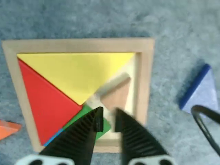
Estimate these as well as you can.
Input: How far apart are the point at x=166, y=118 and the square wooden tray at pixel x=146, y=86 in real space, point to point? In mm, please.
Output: 48 millimetres
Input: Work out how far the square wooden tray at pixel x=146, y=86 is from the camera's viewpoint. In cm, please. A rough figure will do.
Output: 14 centimetres
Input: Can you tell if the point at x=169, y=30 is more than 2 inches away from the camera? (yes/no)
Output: yes
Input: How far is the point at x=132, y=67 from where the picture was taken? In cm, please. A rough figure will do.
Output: 14 centimetres
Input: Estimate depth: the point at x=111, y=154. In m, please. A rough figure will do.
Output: 0.18 metres
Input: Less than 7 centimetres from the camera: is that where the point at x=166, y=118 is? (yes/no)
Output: no
